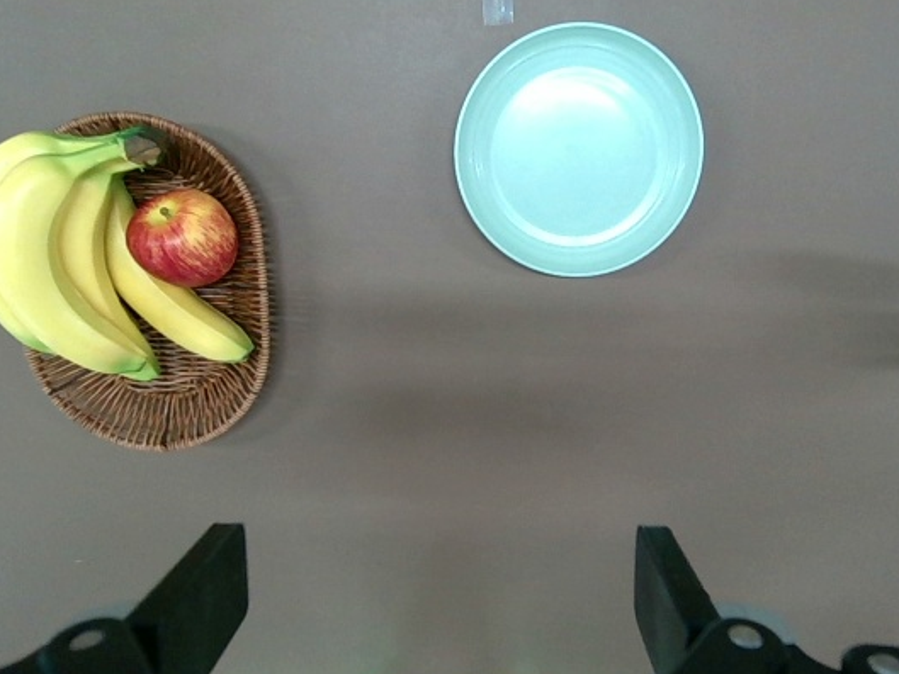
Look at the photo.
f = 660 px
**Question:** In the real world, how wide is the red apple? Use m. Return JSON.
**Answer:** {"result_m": 0.079}

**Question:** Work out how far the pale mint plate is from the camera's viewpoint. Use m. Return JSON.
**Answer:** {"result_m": 0.534}

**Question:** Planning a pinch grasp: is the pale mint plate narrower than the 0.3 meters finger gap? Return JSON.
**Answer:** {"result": true}

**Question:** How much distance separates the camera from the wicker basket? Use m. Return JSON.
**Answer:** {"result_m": 0.567}

